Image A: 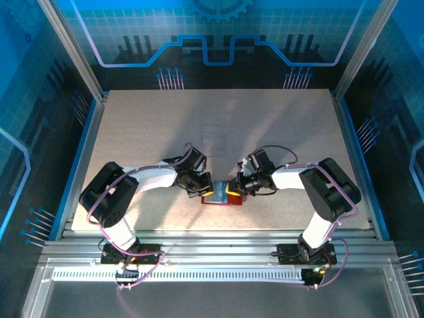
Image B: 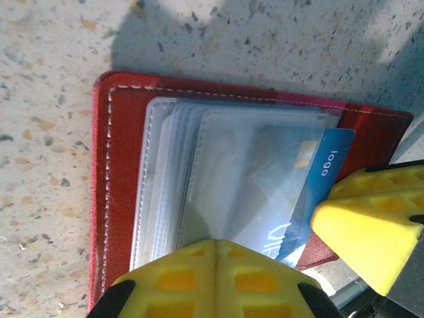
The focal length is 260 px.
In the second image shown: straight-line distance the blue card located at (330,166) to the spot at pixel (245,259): 6.2 cm
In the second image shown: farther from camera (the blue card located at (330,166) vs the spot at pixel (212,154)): the blue card located at (330,166)
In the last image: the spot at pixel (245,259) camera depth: 7.3 cm
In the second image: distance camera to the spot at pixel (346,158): 12.6 cm
